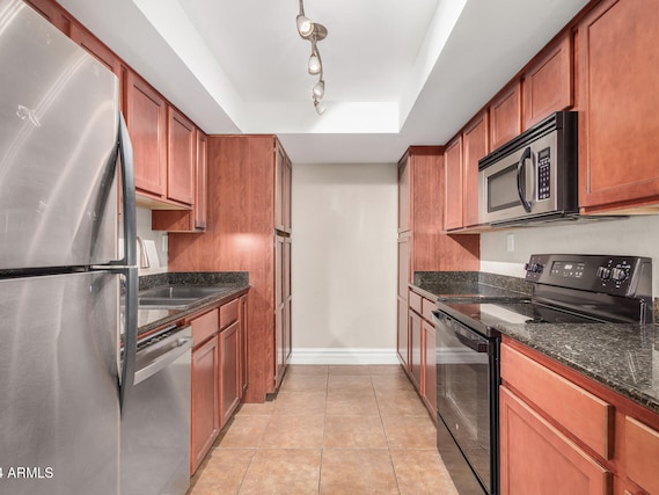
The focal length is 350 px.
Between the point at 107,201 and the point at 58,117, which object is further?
the point at 107,201

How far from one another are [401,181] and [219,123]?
5.99 ft

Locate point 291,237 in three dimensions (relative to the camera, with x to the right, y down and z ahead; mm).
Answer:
(-404, -111, 3746)

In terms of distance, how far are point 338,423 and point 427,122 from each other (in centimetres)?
223

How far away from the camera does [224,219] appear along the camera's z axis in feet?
9.34

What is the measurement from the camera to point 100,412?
0.90 m

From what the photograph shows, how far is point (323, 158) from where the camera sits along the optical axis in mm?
3526

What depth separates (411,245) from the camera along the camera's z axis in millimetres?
3032

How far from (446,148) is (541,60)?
1.38 metres

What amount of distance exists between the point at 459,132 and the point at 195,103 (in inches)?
74.3

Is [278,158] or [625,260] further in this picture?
[278,158]

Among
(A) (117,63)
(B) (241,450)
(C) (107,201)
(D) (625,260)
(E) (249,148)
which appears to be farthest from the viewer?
(E) (249,148)

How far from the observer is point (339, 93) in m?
2.65

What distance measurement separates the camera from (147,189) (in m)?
1.96

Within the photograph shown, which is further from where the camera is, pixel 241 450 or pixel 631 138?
pixel 241 450

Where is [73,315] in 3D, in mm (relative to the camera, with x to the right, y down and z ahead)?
(-568, 152, 796)

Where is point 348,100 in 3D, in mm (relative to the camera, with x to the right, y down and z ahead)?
(150, -1162, 2752)

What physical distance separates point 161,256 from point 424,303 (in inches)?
81.2

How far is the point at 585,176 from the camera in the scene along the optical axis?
4.27ft

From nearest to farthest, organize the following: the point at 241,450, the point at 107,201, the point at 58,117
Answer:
the point at 58,117 → the point at 107,201 → the point at 241,450

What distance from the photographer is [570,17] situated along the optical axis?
1.34 m

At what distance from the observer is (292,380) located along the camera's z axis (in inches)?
129

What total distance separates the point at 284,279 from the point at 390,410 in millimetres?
1448
